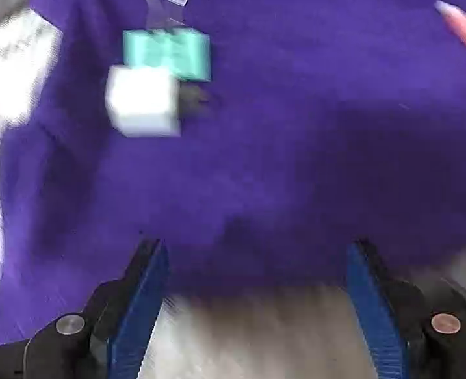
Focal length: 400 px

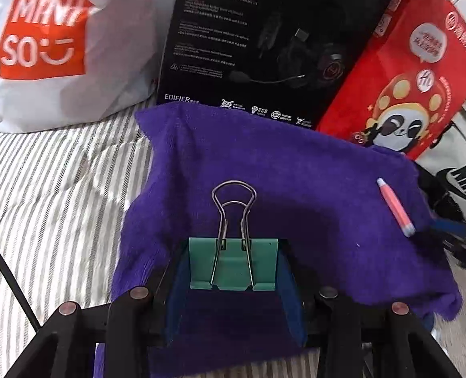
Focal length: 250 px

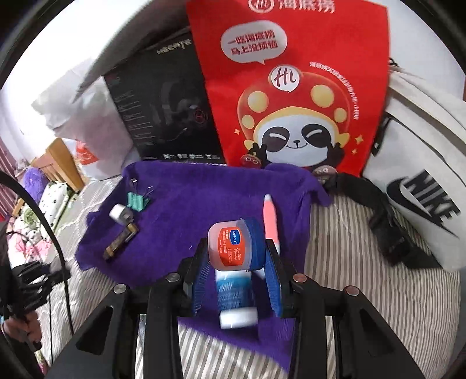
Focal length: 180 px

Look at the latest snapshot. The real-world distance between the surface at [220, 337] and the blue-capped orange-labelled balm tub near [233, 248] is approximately 94 millimeters.
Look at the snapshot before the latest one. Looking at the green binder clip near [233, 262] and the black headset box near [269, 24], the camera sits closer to the green binder clip.
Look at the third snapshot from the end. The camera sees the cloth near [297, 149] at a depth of 203 millimeters.
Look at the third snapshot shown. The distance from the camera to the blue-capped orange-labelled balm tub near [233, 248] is 106 millimeters.
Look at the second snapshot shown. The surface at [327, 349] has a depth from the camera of 52 millimeters.
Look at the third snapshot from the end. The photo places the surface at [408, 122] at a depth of 214 millimeters.
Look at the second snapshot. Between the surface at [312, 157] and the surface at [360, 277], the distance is 142 millimeters.
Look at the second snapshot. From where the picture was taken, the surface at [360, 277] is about 202 millimeters away.
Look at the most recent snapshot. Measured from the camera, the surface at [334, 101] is 166 millimeters away.
